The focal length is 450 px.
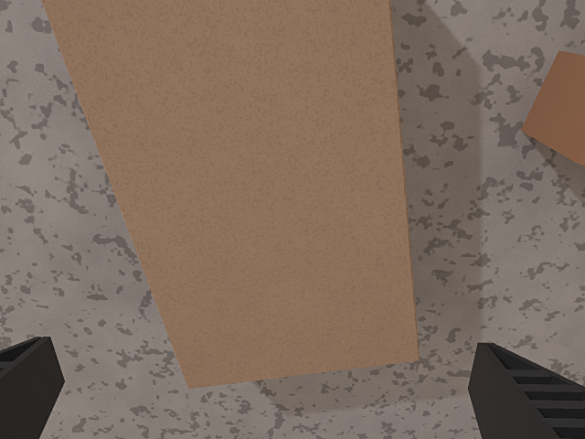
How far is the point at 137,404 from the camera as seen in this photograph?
0.29 metres

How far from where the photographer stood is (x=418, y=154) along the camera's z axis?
0.21 m

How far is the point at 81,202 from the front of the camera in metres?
0.23

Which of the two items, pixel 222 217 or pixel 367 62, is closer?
pixel 367 62

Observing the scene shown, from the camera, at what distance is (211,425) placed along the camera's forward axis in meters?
0.29

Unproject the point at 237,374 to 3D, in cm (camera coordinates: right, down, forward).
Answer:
(-2.7, 7.5, 22.0)

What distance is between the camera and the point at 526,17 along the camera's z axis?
0.19m

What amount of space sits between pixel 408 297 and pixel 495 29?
0.12 m

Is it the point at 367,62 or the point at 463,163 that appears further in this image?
the point at 463,163

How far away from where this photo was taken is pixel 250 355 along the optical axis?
0.705ft

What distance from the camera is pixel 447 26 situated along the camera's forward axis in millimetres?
189

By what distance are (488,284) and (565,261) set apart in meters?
0.04

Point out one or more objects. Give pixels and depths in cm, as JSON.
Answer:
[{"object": "box", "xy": [255, 176], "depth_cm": 17.6}]

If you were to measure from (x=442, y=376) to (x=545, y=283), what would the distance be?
8.1 cm

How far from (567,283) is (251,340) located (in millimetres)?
170

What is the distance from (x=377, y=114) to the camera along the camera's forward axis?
16.5cm

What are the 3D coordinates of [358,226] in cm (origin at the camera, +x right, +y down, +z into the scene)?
(2.7, 0.3, 18.4)

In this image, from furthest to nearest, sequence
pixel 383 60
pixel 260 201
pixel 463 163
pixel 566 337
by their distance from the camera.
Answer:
pixel 566 337, pixel 463 163, pixel 260 201, pixel 383 60
